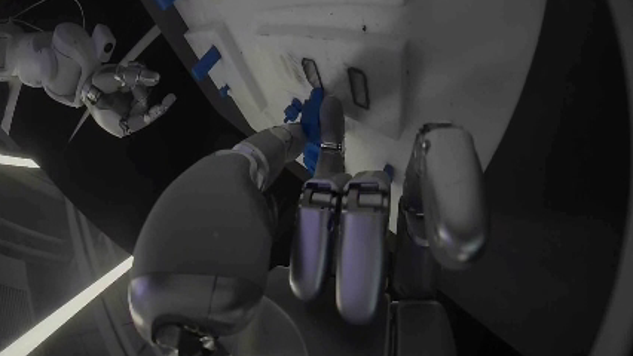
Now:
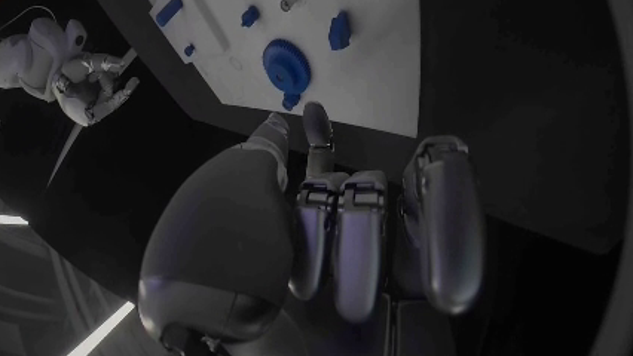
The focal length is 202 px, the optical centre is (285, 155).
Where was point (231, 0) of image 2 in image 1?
[275, 86]
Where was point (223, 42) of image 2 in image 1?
[262, 103]
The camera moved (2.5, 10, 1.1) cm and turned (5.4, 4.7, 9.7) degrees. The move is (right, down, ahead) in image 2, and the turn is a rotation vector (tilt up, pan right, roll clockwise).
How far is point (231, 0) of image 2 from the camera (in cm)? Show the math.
In image 1: (275, 86)
Lens distortion: too large to triangulate
Estimated depth: about 19.5 cm
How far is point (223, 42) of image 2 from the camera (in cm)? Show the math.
In image 1: (262, 103)
Lens distortion: too large to triangulate
Estimated depth: about 24.9 cm
